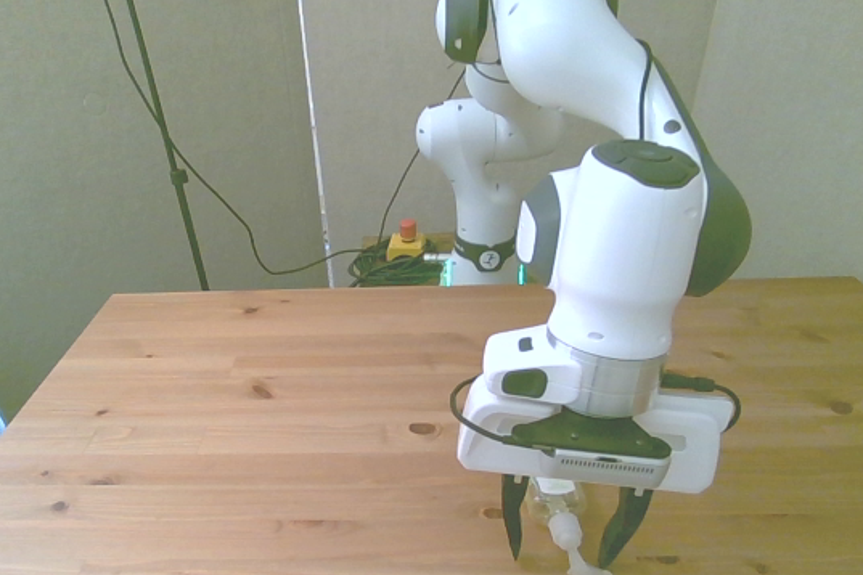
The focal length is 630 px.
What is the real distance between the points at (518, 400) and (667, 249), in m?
0.15
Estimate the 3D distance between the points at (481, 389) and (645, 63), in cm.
33.9
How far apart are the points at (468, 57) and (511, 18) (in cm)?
17.3
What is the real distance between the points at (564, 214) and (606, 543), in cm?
29.1
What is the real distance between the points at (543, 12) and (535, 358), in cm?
33.6
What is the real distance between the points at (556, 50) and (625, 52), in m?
0.06
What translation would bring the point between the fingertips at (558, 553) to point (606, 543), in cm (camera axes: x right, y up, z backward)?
3.9, 1.2, 0.9
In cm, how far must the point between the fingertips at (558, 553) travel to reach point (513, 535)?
5.0
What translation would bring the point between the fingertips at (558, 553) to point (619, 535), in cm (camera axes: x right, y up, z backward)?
4.3, 2.5, 3.0
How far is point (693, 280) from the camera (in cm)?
49.4
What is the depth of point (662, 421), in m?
0.47
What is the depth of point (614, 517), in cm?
52.8
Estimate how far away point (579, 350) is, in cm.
43.2
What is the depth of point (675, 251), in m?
0.39
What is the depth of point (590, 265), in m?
0.41
